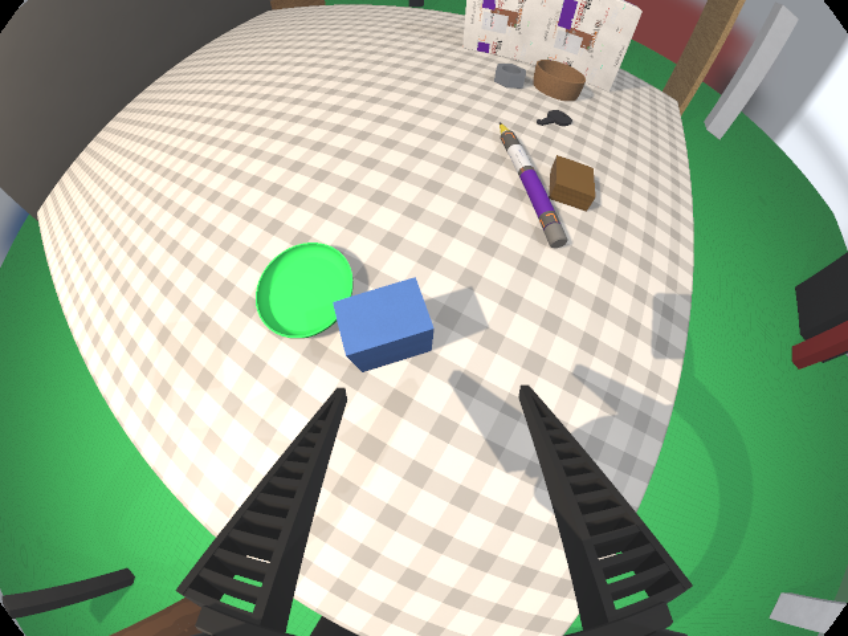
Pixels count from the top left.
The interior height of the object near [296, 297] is 7 mm.
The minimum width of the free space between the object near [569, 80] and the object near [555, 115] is 31 mm.
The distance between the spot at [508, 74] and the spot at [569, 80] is 91 mm.
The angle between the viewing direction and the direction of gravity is 20°.
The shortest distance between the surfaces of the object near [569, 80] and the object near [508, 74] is 10 mm.
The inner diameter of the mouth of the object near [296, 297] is 59 mm.
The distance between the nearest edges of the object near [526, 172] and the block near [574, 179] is 6 mm.
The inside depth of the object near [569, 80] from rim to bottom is 22 mm.
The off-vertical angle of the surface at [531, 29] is 0°.
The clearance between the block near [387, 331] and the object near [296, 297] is 6 mm.
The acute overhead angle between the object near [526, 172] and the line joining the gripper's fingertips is 81°.
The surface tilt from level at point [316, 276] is 0°.
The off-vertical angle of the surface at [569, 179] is 89°.
